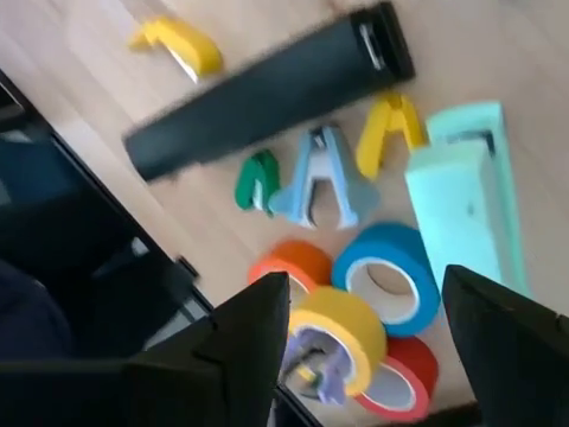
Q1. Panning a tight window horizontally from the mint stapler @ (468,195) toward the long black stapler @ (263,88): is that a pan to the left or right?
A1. Left

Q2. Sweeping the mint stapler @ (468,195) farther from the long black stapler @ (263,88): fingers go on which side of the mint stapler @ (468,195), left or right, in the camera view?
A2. Left

